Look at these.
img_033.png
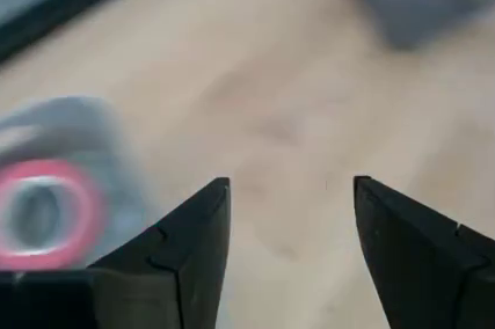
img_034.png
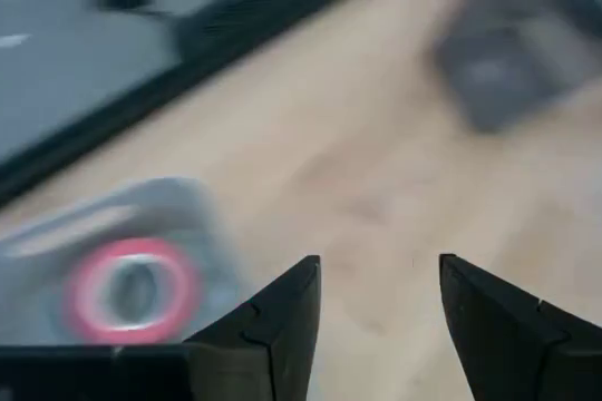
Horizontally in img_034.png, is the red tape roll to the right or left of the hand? Left.
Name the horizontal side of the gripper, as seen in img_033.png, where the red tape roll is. Left.
